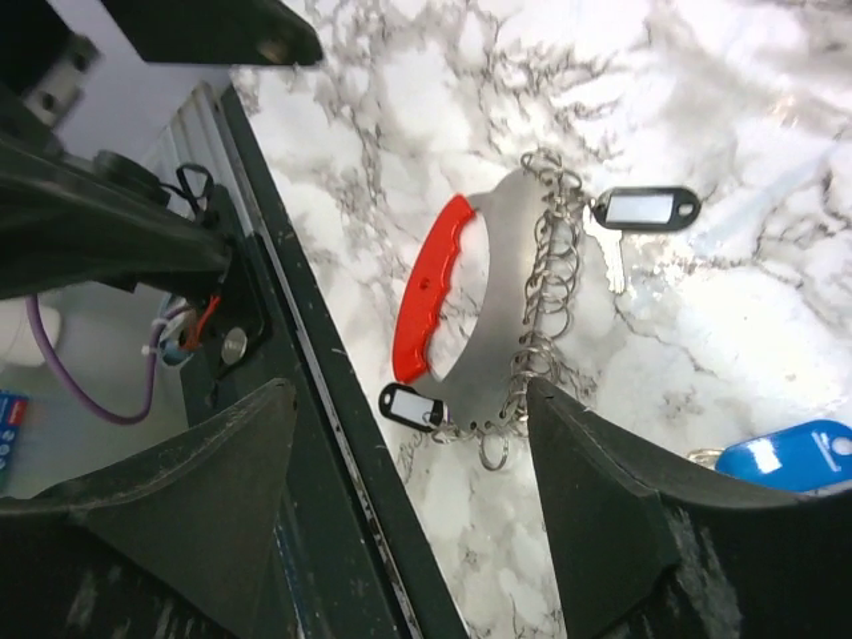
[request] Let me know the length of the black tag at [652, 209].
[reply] I'd say 1.9 inches.
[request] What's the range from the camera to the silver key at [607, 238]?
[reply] Depth: 10.2 inches.
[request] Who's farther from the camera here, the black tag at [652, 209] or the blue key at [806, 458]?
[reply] The black tag is deeper.
